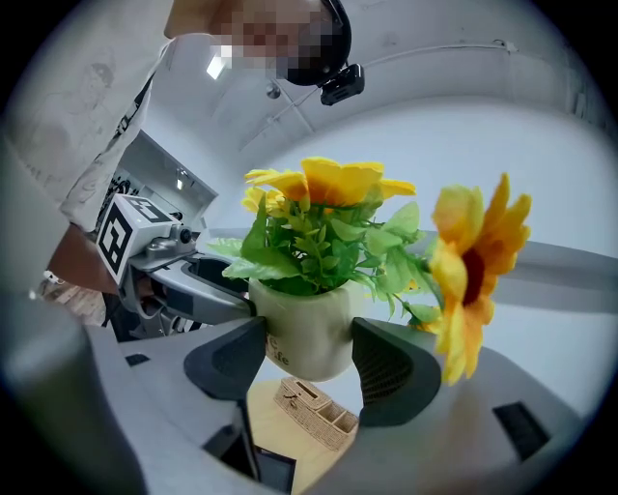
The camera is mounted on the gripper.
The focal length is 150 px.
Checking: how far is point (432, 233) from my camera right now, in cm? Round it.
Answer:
~38 cm
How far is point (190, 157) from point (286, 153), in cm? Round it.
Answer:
~179 cm
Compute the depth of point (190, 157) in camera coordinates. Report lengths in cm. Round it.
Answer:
~191 cm
